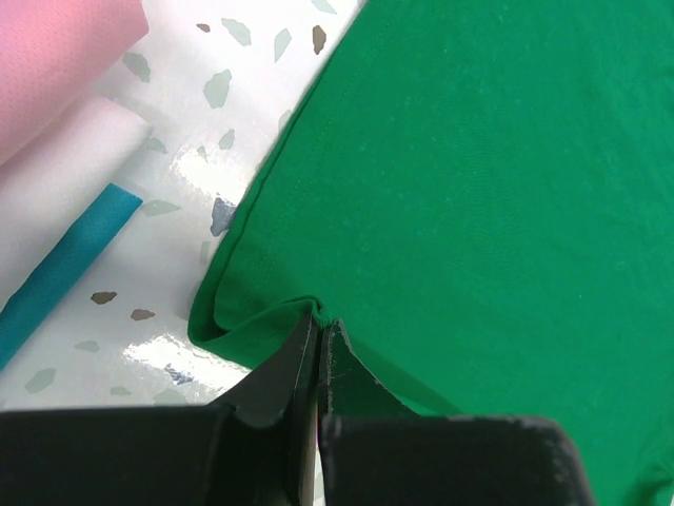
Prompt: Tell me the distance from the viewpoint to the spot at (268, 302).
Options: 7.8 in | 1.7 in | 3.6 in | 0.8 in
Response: 7.8 in

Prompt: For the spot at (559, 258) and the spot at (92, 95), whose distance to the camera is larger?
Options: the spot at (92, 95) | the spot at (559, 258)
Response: the spot at (559, 258)

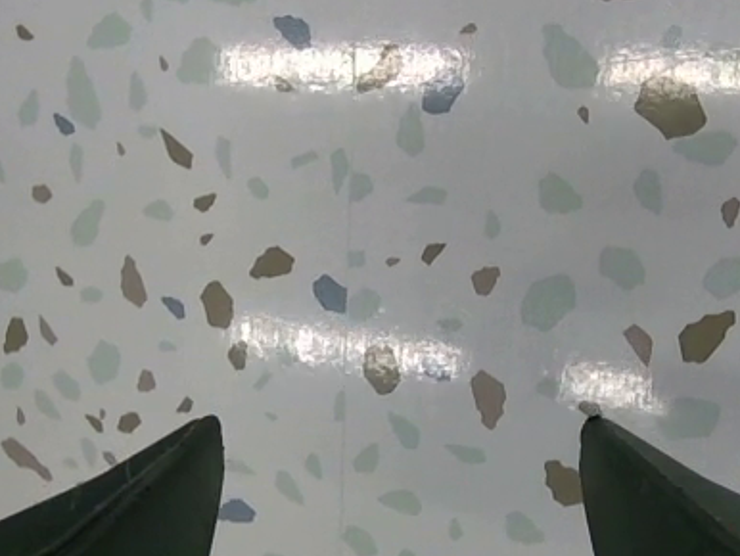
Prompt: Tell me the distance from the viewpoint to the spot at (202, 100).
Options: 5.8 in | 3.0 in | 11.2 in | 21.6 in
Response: 11.2 in

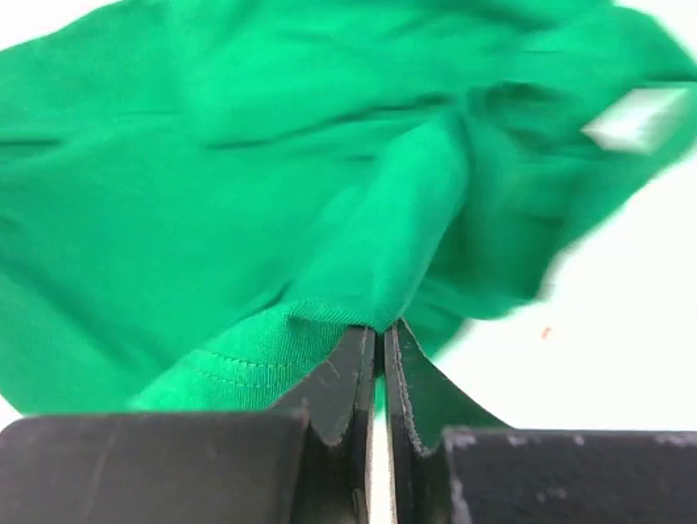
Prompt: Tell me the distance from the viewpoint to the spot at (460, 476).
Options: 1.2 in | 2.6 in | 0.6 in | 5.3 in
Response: 1.2 in

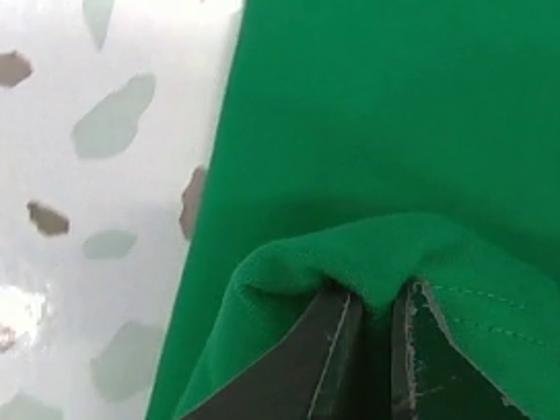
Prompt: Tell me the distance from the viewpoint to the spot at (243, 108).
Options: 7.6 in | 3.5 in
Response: 7.6 in

